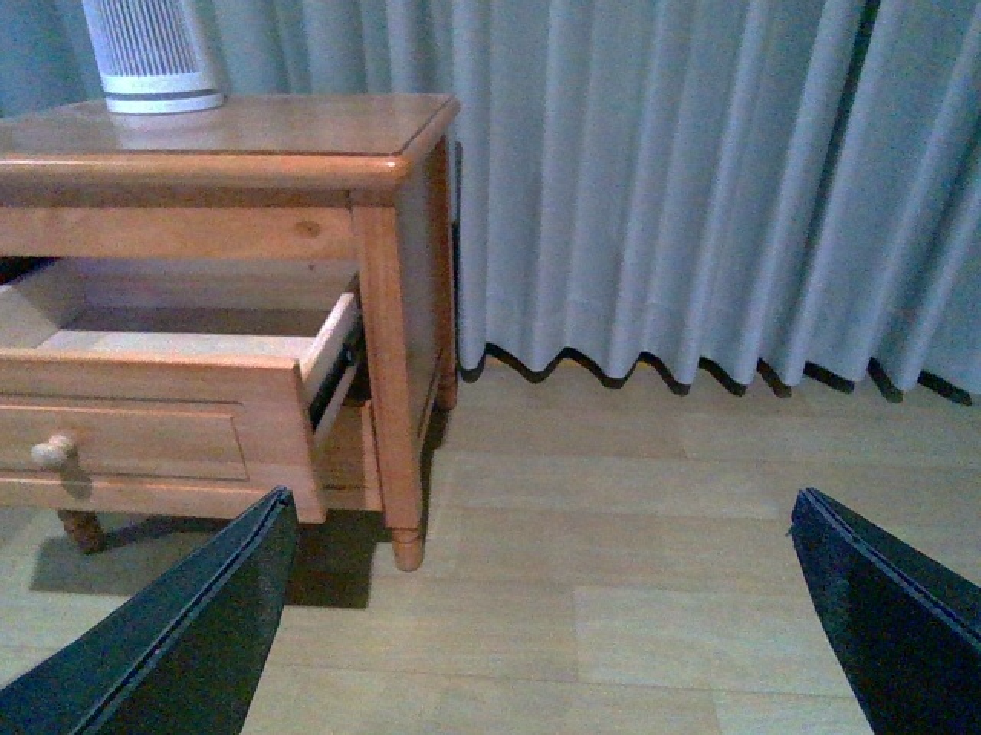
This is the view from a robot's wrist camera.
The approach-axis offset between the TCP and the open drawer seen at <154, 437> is 26.9 centimeters.
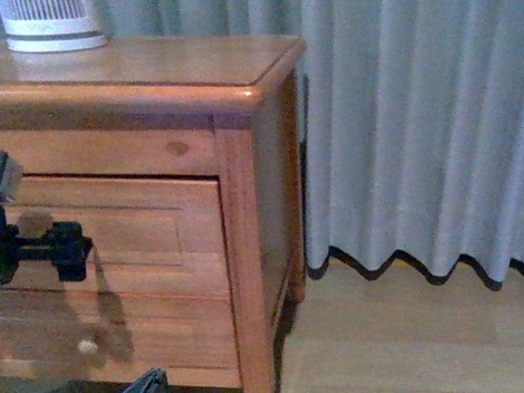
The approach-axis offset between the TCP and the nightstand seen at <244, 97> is 40.5 centimeters.
